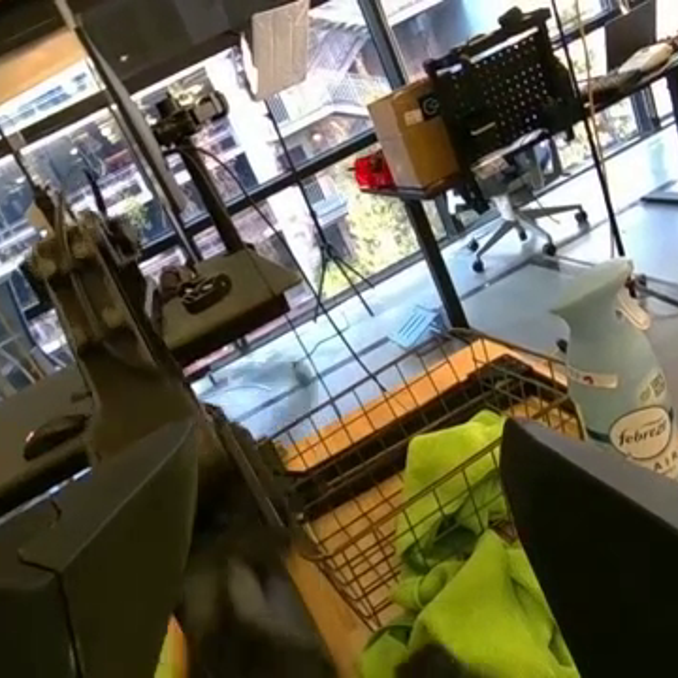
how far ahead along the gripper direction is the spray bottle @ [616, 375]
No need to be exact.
approximately 27 centimeters
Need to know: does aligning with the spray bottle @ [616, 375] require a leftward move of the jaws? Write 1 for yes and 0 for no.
0
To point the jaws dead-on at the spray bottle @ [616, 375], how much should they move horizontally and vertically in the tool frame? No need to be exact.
right: 19 centimeters / down: 11 centimeters
